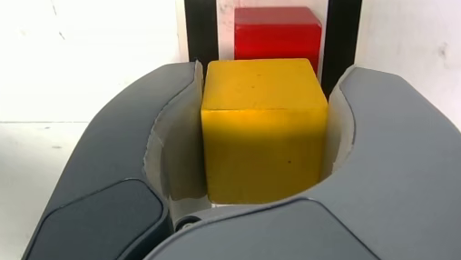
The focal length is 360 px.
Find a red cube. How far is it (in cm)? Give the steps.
Position in the image: (268, 32)
Edge pixels: (234, 32), (320, 41)
Size in the image = √((320 − 234)² + (41 − 32)²) = 86 px
Real size ≈ 3.9 cm
Distance from the camera = focal length × real size / size in the image = 360 × 3.9 / 86 = 16.3 cm
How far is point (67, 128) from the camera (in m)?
0.245
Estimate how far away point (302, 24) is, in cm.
16.0
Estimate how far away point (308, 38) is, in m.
0.159
